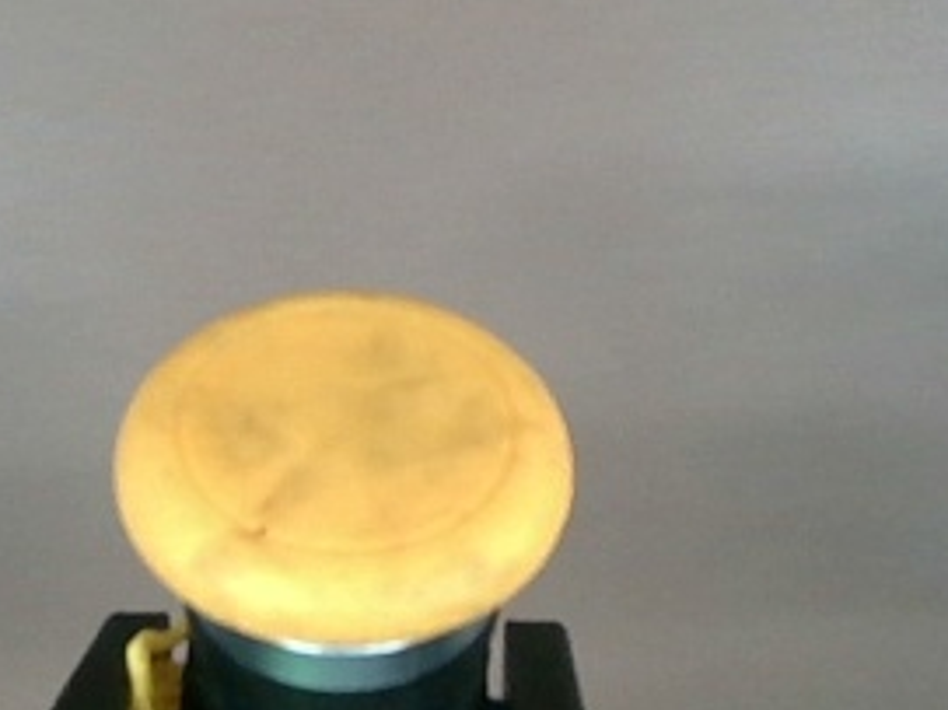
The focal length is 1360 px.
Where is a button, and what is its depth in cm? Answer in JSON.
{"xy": [344, 589], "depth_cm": 10.8}
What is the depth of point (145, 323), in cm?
31.9
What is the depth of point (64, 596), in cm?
31.9
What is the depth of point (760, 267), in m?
0.323
